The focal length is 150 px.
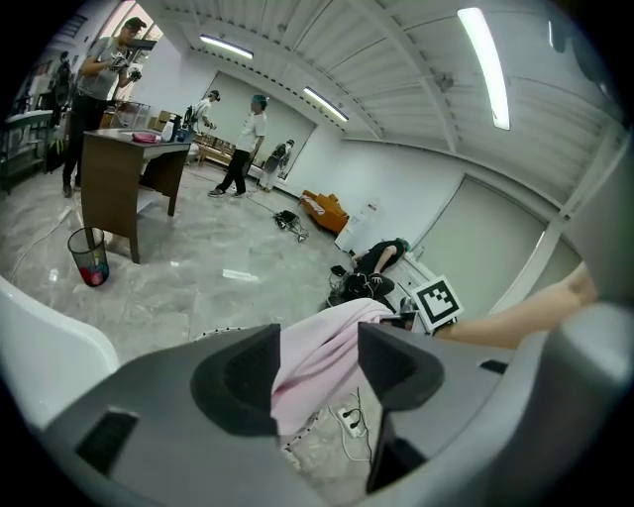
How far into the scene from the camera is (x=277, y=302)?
1.142m

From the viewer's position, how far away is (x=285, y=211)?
8.875 ft

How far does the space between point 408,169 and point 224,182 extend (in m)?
3.440

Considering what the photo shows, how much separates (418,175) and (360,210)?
135.2cm

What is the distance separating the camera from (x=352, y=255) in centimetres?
320.0

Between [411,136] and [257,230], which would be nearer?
[257,230]

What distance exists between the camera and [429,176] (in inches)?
85.42

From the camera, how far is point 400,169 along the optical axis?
2.647 metres

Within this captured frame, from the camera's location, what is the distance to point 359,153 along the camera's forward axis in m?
3.660

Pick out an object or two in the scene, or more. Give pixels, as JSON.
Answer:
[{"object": "cloth", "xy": [317, 366]}]

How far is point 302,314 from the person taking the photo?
1.176 metres

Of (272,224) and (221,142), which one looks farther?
(221,142)

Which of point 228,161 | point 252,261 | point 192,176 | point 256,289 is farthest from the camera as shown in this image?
point 228,161

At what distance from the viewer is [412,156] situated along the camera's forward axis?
8.079ft

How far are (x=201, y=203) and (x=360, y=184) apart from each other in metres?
3.324

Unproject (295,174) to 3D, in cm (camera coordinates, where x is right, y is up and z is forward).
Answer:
(-68.7, 253.9, 457.2)

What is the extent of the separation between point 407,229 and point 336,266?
1.465 meters

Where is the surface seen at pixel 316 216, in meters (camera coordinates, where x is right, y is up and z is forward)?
(-0.002, 0.823, 3.405)
